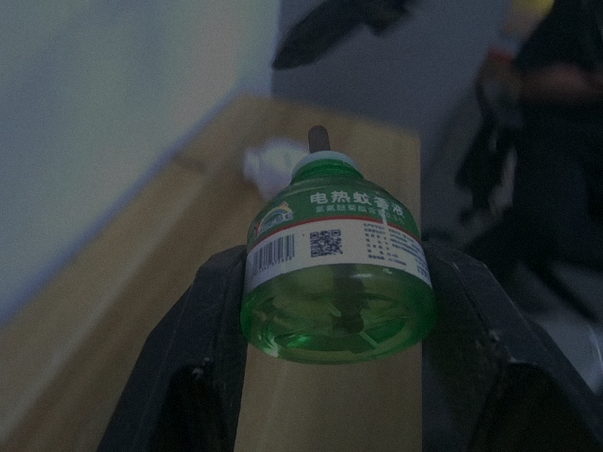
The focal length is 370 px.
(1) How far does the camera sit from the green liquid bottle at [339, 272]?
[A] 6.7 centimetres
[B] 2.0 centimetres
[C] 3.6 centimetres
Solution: A
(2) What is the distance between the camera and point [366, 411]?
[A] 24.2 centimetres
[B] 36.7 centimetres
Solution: A
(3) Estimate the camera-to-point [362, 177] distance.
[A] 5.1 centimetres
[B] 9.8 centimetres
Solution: B
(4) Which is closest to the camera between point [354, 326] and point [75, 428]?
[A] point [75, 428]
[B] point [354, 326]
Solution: B
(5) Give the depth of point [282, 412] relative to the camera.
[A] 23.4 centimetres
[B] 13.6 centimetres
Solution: A
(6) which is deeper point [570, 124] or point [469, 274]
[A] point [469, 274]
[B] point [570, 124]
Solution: B
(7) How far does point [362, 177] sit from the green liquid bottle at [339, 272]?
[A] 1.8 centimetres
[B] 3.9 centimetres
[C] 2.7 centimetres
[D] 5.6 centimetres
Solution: B
